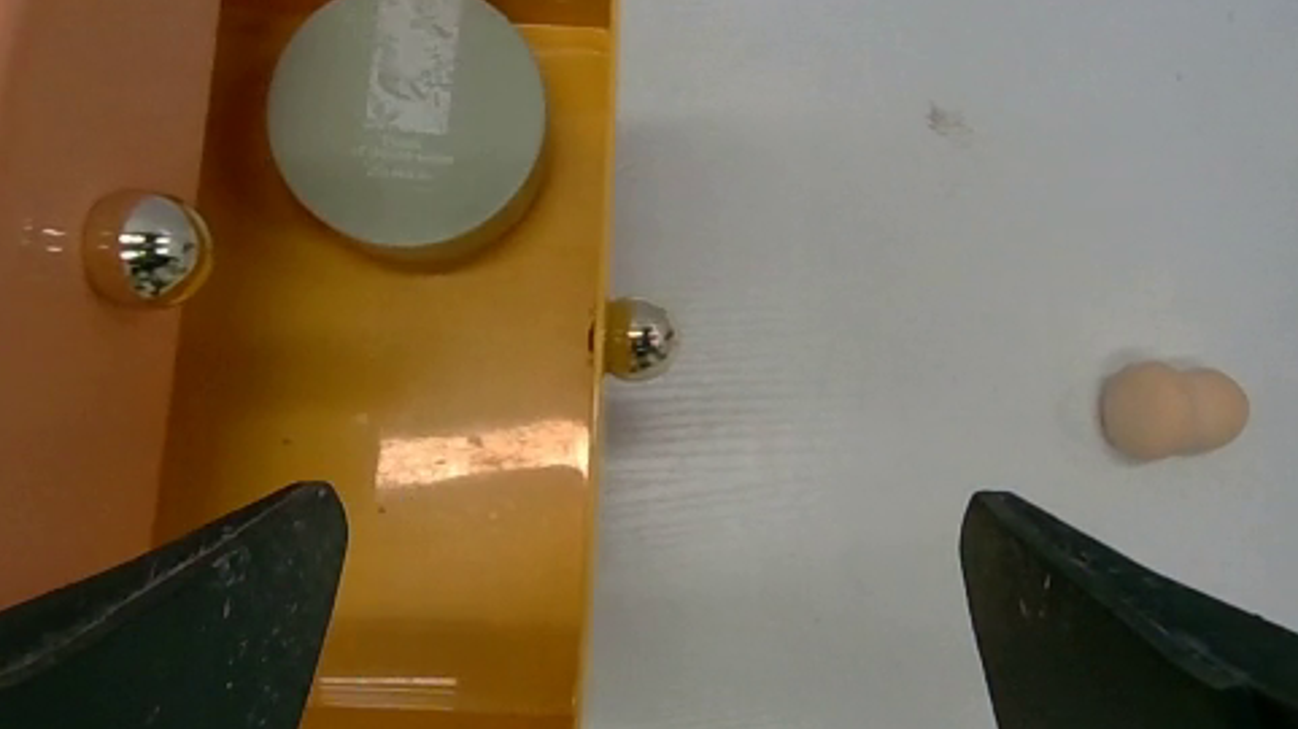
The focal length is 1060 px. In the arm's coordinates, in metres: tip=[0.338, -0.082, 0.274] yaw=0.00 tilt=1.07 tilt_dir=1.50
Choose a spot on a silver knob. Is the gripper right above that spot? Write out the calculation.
Silver knob: at (147, 238)
Going straight down, the gripper lands at: (598, 553)
Offset right in the picture ≈ -0.090 m
Offset up in the picture ≈ 0.051 m
Picture right, in the arm's axes = (cos(yaw), sin(yaw)) = (cos(0.00), sin(0.00)) = (1.000, 0.000)
Picture up, in the arm's axes = (-sin(yaw), cos(yaw)) = (0.000, 1.000)
Move = offset right * picture right + offset up * picture up = -0.090 * (1.000, 0.000) + 0.051 * (0.000, 1.000) = (-0.090, 0.051) m
Goal = tip + move = (0.338, -0.082) + (-0.090, 0.051) = (0.248, -0.031) m
Length of the move = sqrt((-0.090)^2 + 0.051^2) = 0.103 m
Lined up (within 0.02 m)? 0.103 >= 0.02, so no
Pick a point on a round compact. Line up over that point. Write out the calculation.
Round compact: at (406, 90)
Going straight down, the gripper lands at: (598, 553)
Offset right in the picture ≈ -0.058 m
Offset up in the picture ≈ 0.121 m
Picture right, in the arm's axes = (cos(yaw), sin(yaw)) = (cos(0.00), sin(0.00)) = (1.000, 0.000)
Picture up, in the arm's axes = (-sin(yaw), cos(yaw)) = (0.000, 1.000)
Move = offset right * picture right + offset up * picture up = -0.058 * (1.000, 0.000) + 0.121 * (0.000, 1.000) = (-0.058, 0.121) m
Goal = tip + move = (0.338, -0.082) + (-0.058, 0.121) = (0.280, 0.039) m
Length of the move = sqrt((-0.058)^2 + 0.121^2) = 0.134 m
Lined up before the move (within 0.02 m)? 0.134 >= 0.02, so no
